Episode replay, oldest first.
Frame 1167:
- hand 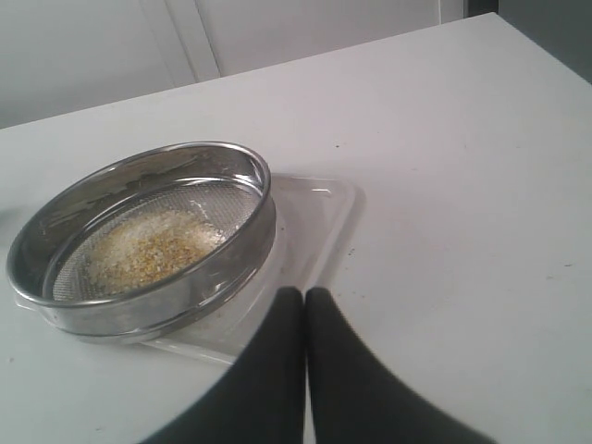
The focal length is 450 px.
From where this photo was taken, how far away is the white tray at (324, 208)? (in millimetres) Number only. 412
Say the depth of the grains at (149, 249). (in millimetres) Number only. 377
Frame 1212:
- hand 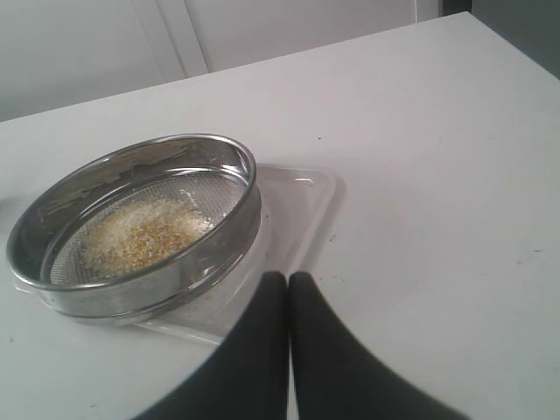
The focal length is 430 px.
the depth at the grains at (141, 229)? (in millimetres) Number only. 358
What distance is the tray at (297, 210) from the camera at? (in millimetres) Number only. 376
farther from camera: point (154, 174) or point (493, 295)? point (154, 174)
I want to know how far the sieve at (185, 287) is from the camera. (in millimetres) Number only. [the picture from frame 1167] 310
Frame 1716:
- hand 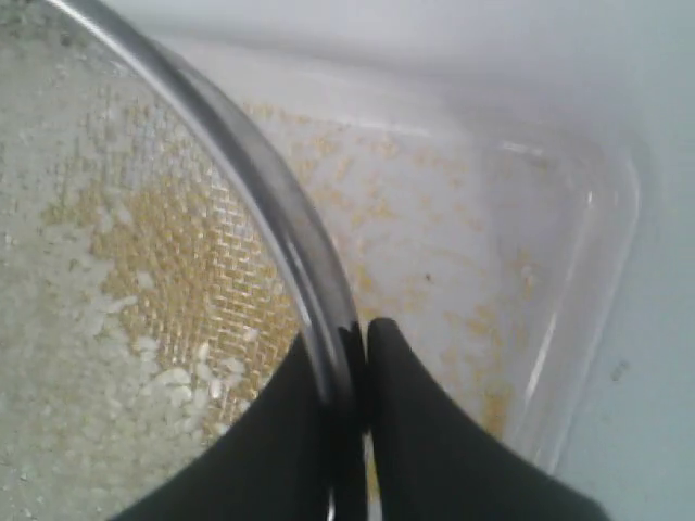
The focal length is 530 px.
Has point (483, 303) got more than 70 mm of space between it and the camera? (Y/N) Y
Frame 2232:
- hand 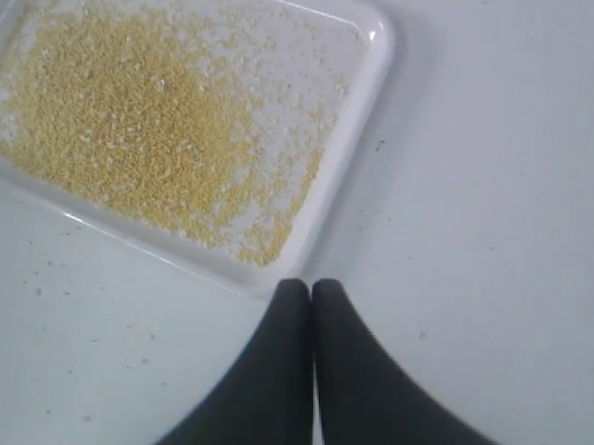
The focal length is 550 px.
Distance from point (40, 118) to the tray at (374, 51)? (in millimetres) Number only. 212
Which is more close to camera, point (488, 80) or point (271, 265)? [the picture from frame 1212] point (271, 265)
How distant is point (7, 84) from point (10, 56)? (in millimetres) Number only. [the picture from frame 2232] 20
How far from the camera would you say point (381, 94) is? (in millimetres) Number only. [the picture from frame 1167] 557
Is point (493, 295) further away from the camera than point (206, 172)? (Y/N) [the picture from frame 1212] N
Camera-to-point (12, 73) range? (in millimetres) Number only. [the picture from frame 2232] 359
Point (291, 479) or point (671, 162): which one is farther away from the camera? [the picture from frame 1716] point (671, 162)
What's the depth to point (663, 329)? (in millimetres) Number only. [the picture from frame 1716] 162
